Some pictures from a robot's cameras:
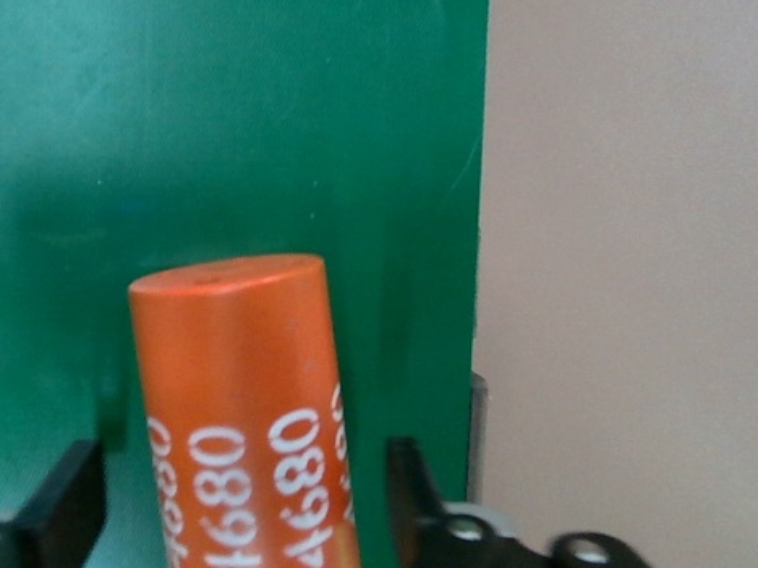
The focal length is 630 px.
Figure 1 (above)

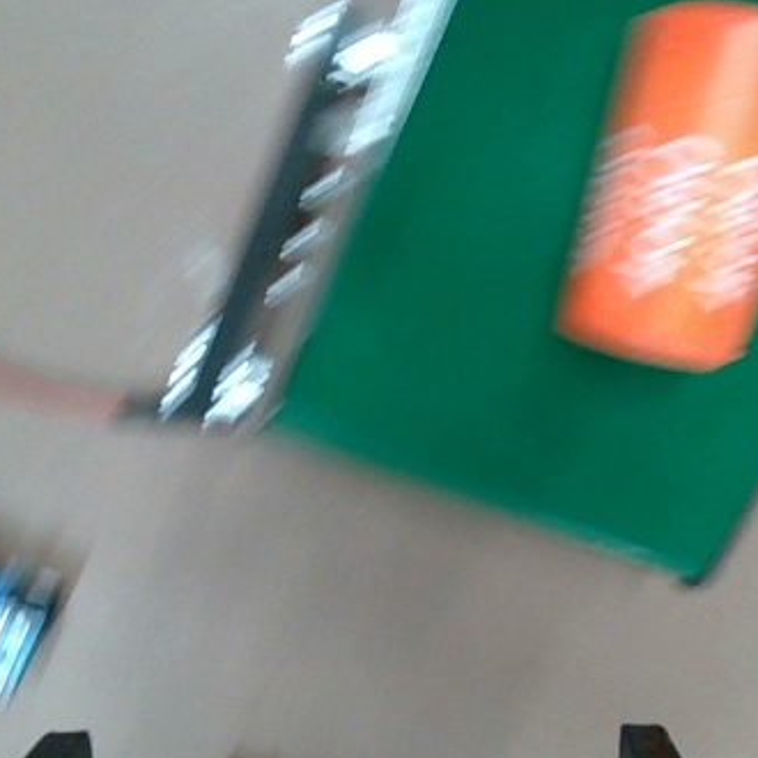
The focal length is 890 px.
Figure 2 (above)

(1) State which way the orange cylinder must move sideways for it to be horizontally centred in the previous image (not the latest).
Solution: right
